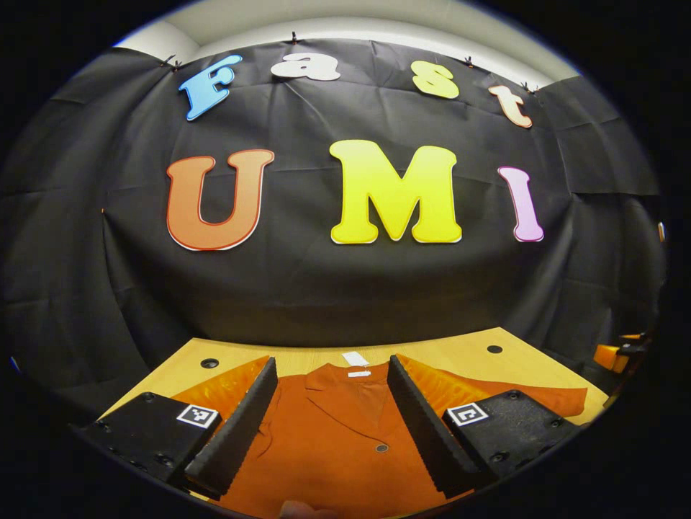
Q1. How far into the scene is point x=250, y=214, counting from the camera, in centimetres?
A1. 53.9 cm

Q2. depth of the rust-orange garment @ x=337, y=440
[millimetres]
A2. 274 mm

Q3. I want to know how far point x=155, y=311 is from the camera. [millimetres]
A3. 559 mm

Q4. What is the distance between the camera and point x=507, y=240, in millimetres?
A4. 603 mm

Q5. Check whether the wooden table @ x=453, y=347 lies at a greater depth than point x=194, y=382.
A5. yes

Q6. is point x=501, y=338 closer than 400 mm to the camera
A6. no

